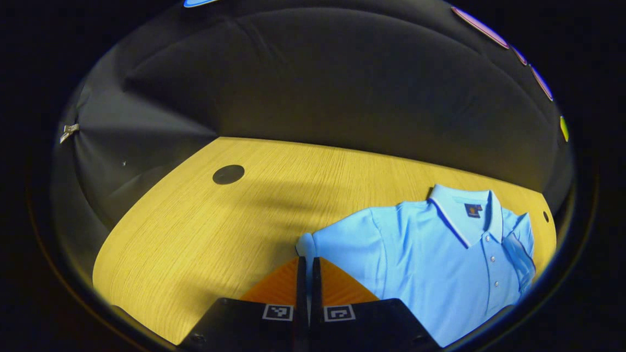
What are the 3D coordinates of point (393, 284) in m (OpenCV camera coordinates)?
(0.076, 0.116, 0.123)

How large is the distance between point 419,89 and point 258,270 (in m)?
0.29

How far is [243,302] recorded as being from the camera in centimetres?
6.2

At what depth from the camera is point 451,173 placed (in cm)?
23.9

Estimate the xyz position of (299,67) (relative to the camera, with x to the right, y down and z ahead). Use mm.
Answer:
(-17, -155, 182)

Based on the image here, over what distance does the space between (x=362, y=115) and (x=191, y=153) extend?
363mm

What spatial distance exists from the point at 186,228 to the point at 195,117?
26.3cm

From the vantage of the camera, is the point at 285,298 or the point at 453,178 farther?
the point at 453,178

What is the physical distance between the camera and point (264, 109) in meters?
0.26

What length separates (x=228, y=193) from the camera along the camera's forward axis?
0.669 feet

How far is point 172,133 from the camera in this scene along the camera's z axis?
290 millimetres

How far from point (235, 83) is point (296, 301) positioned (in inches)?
11.66

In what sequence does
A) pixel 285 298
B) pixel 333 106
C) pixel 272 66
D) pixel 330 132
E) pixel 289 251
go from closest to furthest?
pixel 285 298 → pixel 289 251 → pixel 272 66 → pixel 333 106 → pixel 330 132

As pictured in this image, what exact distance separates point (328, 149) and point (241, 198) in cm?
16.3

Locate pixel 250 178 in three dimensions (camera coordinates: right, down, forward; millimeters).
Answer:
(-84, 4, 228)

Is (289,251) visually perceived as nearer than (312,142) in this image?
Yes

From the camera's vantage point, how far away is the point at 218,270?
0.409 ft

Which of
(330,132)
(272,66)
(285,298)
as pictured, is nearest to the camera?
(285,298)

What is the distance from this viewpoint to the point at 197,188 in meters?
0.21

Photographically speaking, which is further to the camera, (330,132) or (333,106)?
(330,132)

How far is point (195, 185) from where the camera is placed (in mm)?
212

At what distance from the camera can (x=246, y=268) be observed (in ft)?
0.43

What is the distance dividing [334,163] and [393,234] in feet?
0.46
